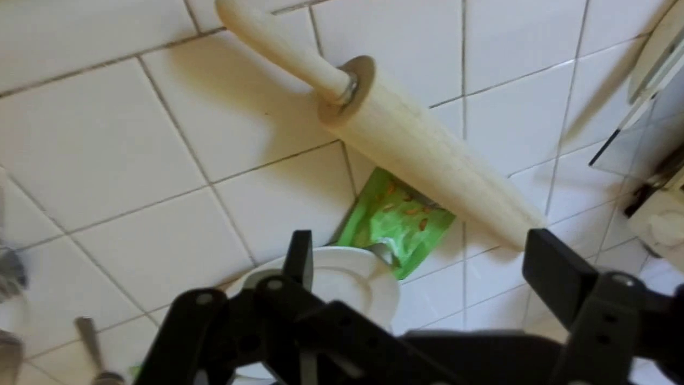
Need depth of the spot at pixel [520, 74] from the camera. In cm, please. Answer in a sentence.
The scene depth at the spot at pixel [520, 74] is 34.9 cm.

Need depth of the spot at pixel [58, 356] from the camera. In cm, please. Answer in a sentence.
The scene depth at the spot at pixel [58, 356] is 37.3 cm.

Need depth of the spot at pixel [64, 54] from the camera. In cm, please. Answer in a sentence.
The scene depth at the spot at pixel [64, 54] is 23.4 cm.

